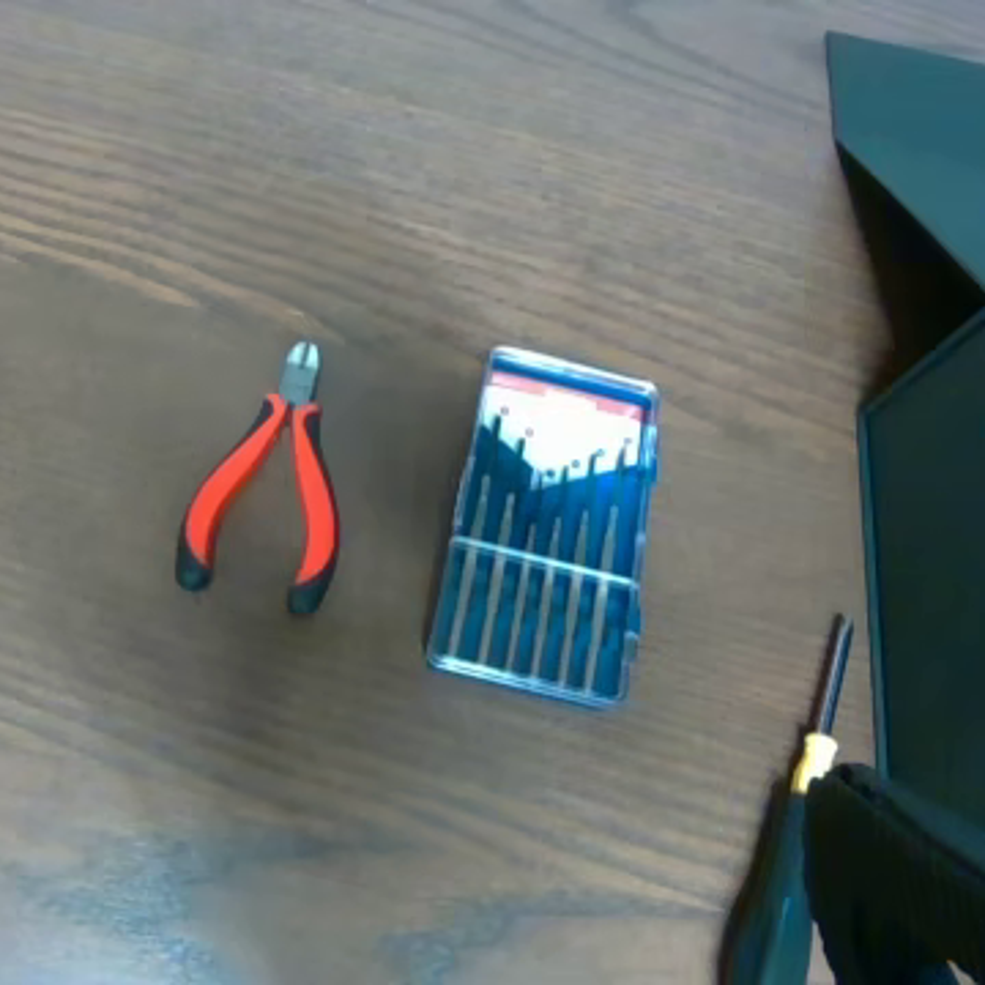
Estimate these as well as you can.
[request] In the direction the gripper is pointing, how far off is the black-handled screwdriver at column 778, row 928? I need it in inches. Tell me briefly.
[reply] 4.9 in along the approach axis.
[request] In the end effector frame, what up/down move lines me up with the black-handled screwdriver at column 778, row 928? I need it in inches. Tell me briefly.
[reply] 7.1 in down relative to the gripper axis.
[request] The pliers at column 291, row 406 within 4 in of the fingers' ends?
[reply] Nope.
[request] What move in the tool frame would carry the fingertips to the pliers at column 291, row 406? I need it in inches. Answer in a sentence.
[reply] The gripper should go 1.2 in left, 1.9 in down and 9.9 in forward.
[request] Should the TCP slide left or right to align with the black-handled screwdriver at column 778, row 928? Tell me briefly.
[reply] Looks like right.
